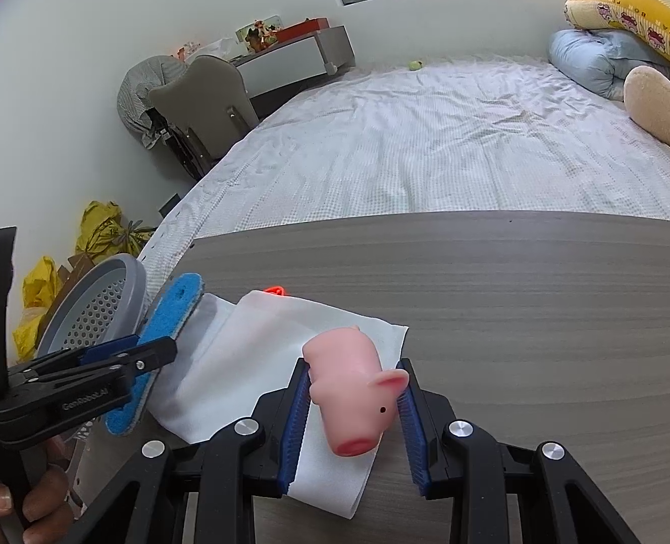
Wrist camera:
> What depth does the camera see the spot at pixel column 512, row 286 at, in cm?
16.6 cm
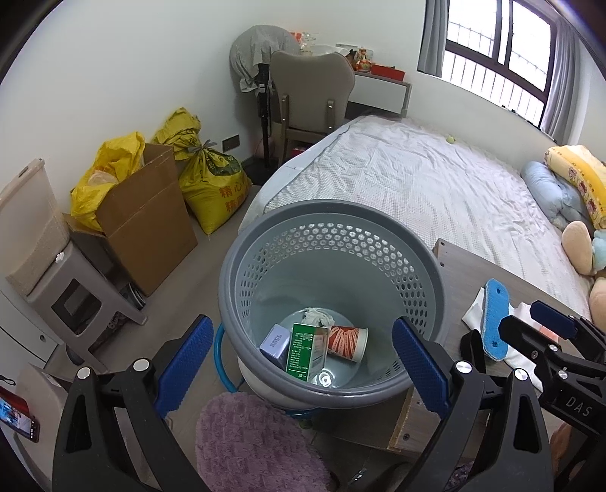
> What depth does the camera see the spot at pixel column 277, row 283 at, in cm?
37.9 cm
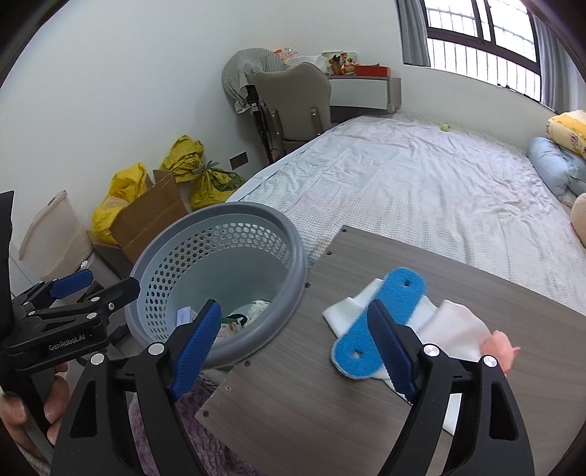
> What depth does the camera see the spot at pixel column 347, row 328 at, in cm?
20.6 cm
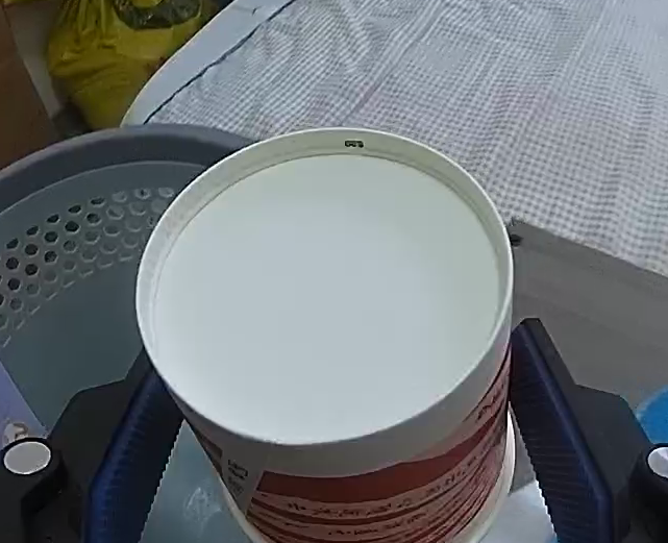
> What depth does the camera see the spot at pixel column 54, row 91 at, in cm?
129.0 cm
